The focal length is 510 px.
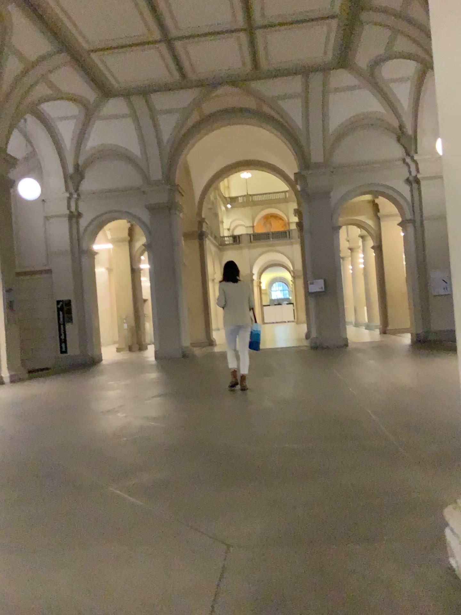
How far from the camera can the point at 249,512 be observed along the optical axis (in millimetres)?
2529

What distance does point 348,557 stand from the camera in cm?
199

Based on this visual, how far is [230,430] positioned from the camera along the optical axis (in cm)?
434

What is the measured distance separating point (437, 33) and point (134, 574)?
2300 millimetres

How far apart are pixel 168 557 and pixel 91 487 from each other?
1132mm

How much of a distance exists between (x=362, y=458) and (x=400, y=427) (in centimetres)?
88

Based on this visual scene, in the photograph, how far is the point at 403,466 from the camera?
120 inches

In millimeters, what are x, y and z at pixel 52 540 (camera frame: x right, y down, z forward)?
(-831, 1092, 2371)

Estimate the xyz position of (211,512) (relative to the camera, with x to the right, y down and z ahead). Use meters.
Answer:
(-0.10, 1.04, 2.57)

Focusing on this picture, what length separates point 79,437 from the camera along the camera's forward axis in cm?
444

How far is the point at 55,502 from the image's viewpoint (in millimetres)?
2881

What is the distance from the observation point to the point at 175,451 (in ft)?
12.4

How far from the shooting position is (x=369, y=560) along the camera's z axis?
196cm

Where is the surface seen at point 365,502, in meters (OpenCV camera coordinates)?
(0.66, 0.97, 2.53)

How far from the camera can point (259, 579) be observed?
189 centimetres
